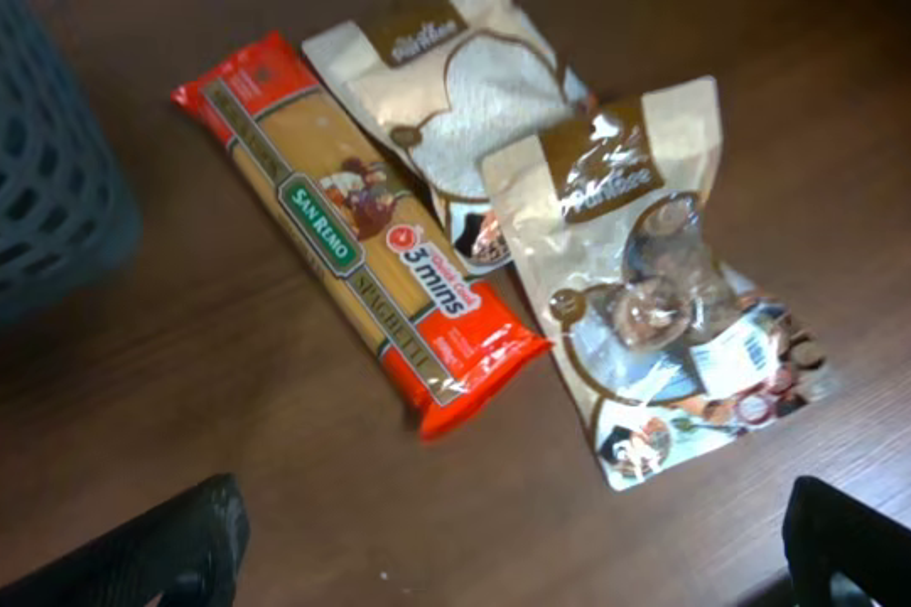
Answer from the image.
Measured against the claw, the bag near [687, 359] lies right.
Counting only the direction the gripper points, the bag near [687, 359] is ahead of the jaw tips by 23.4 cm.
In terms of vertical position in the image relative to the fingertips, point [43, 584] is further down.
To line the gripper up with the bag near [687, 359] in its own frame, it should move 10.8 cm to the right and 10.8 cm down.
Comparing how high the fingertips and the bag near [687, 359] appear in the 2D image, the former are lower.
